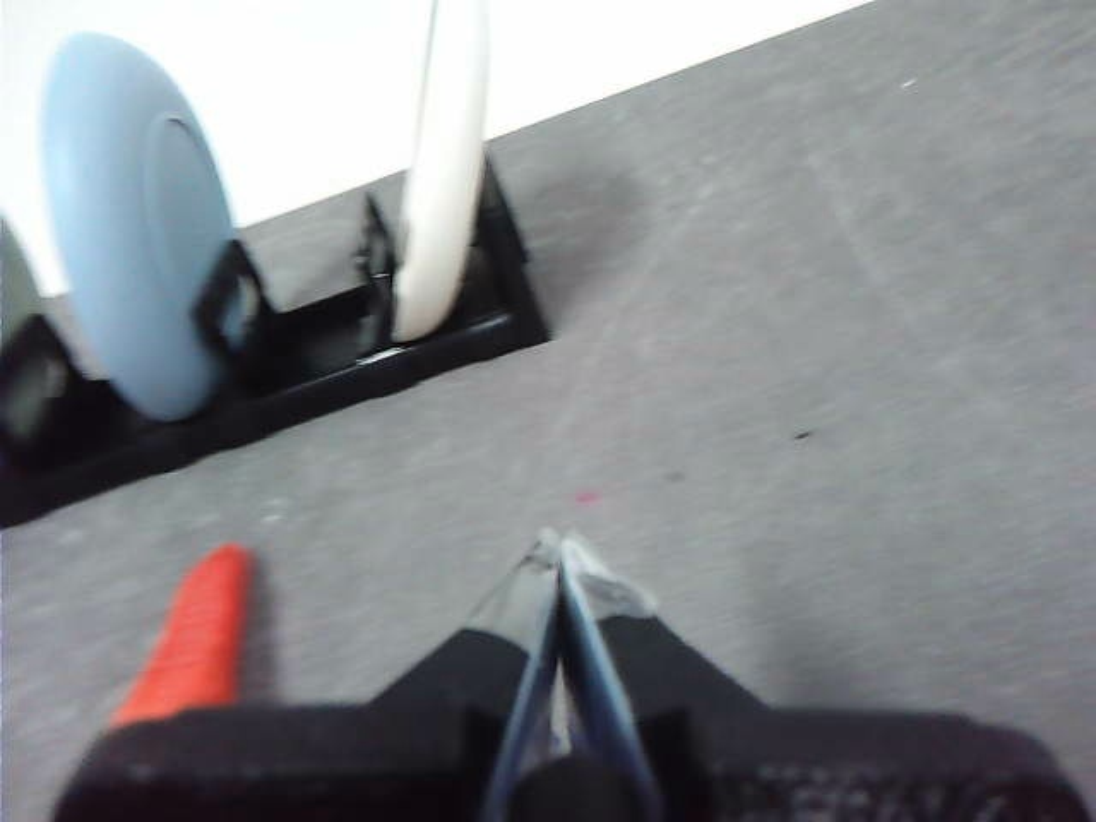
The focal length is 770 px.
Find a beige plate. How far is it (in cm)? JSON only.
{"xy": [442, 163], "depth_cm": 34.0}
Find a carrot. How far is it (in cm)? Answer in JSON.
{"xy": [194, 639], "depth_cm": 29.6}
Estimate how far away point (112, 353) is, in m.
0.364
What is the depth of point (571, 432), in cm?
34.6
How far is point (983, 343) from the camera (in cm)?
32.1
